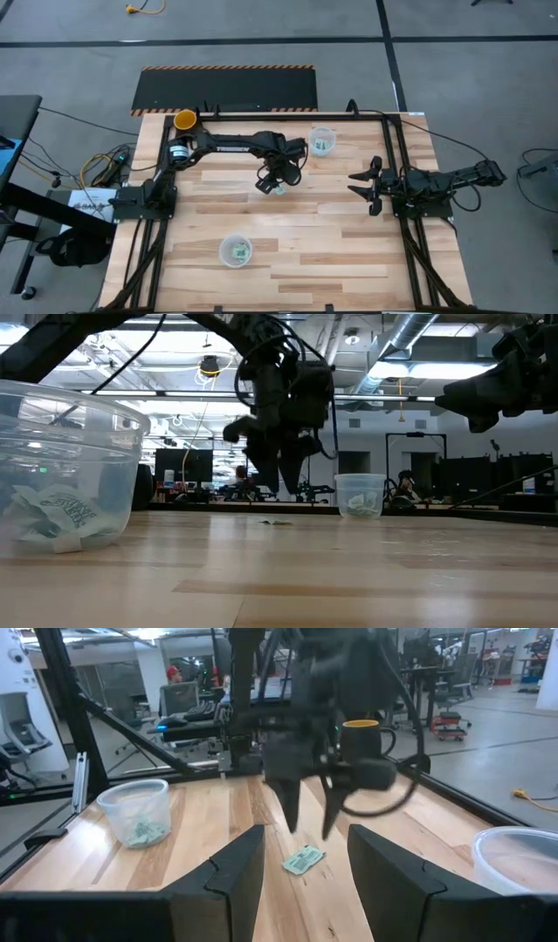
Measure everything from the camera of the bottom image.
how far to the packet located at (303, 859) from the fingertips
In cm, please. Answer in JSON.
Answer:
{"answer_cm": 29.6}
